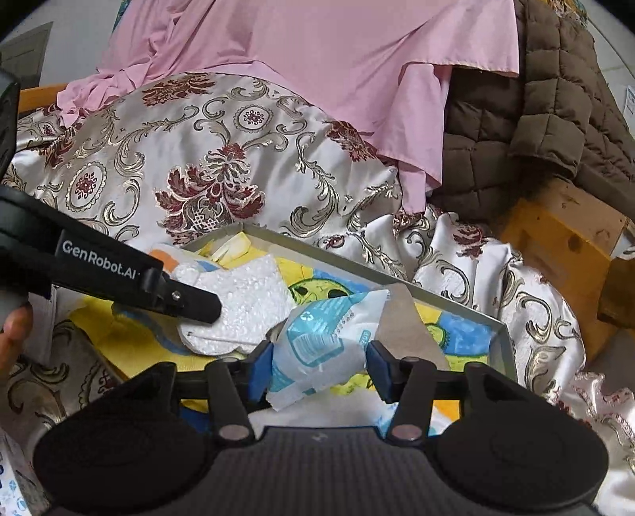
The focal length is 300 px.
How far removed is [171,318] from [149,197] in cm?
26.3

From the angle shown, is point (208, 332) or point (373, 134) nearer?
point (208, 332)

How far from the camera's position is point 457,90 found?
47.9cm

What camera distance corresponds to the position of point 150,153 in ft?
1.157

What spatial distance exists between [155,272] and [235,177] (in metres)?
0.301

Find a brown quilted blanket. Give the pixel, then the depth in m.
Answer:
(535, 119), 0.339 m

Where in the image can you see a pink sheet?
[317, 60]

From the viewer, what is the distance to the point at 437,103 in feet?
1.550

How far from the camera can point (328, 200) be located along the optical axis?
1.352 feet

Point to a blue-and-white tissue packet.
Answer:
[325,337]

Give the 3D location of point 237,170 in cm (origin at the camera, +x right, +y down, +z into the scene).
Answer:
(-11.9, -15.0, 39.0)

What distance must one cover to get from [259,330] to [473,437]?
0.537ft

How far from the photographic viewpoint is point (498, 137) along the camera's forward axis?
1.496 ft

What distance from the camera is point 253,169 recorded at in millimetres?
395

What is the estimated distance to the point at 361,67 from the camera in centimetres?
67.4

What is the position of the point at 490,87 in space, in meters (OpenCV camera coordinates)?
(0.340, -0.380, 0.428)

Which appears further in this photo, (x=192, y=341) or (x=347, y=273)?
(x=347, y=273)

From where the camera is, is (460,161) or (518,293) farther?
(460,161)

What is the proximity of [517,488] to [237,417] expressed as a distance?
0.202ft

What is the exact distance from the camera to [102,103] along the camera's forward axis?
1.520 feet
